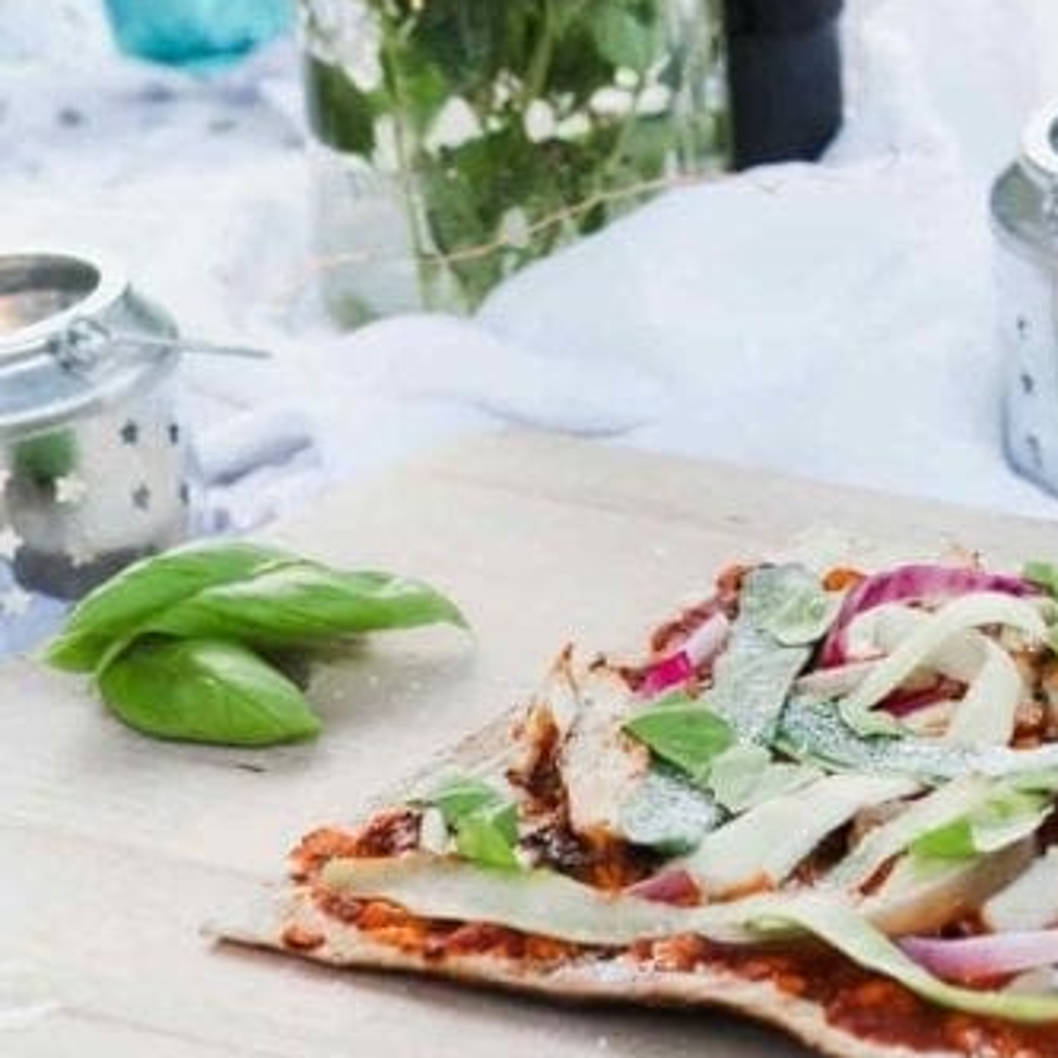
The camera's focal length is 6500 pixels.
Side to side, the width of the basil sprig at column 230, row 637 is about 36 mm.
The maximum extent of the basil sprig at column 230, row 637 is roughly 74 mm.
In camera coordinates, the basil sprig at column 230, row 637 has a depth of 1174 mm.
